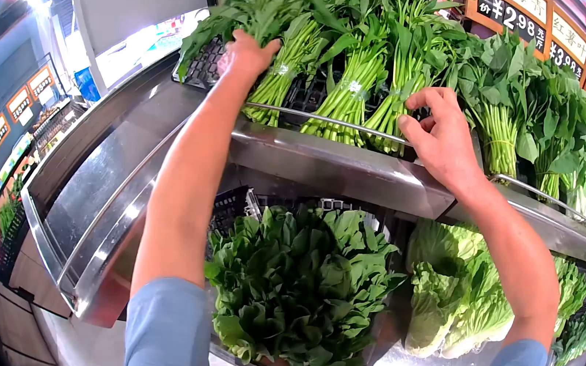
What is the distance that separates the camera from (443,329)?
324 millimetres

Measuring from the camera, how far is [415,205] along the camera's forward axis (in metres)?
0.282

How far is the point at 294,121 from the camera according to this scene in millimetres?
376

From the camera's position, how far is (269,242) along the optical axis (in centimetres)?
48.8

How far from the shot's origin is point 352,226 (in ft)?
1.587

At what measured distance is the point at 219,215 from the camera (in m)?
0.559

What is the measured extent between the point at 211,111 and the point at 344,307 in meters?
0.385

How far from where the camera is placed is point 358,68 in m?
0.294

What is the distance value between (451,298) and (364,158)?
0.346 meters

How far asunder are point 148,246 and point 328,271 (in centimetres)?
33.3

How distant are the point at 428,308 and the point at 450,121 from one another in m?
0.378

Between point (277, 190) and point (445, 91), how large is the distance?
57.8 centimetres

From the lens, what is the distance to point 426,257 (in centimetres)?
44.7

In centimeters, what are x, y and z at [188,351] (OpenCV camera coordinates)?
(-8.2, 13.1, 12.3)

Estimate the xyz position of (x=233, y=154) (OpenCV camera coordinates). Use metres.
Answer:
(-0.102, -0.048, 0.378)

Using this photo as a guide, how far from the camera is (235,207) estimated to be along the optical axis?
56.6 cm

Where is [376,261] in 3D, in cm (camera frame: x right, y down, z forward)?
(17.5, 16.6, 42.9)
